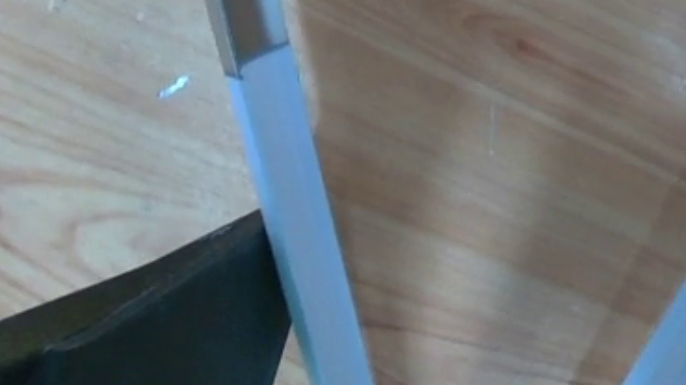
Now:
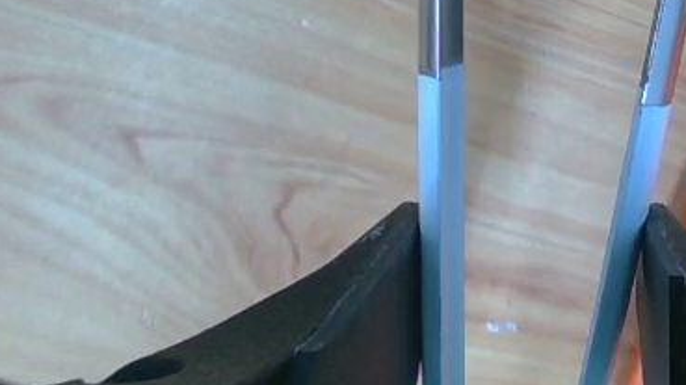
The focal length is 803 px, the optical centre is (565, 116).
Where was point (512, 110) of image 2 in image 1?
out of view
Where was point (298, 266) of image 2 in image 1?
out of view
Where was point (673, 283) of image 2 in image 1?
on the gripper
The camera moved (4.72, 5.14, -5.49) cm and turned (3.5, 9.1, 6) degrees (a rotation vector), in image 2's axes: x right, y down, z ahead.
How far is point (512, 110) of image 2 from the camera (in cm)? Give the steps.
In image 1: out of view, so can't triangulate
Depth by eye ~ 22.1 cm
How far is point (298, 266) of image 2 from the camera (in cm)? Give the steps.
In image 1: out of view, so can't triangulate
Depth by eye ~ 21.9 cm
